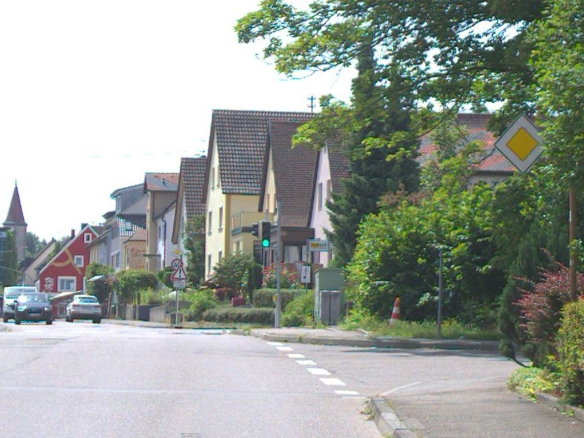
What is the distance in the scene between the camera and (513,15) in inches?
1875

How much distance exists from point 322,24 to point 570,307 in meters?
22.4

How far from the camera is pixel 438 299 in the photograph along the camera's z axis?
51.3m

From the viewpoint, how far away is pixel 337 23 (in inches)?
1712

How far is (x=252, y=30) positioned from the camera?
44.0 m

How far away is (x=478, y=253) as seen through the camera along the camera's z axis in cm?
5077

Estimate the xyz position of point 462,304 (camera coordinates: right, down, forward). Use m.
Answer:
(3.78, 1.90, 51.49)

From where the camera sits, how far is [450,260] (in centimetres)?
5187

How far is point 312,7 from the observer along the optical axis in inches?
1736

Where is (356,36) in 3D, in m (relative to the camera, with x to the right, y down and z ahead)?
(1.22, -3.41, 43.89)

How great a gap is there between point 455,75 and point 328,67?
8.35ft

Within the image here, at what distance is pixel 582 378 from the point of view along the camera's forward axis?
21998 millimetres

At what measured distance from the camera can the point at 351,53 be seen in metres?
45.5

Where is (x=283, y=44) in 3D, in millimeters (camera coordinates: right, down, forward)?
(-150, -3293, 44103)

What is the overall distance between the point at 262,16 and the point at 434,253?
10058 millimetres
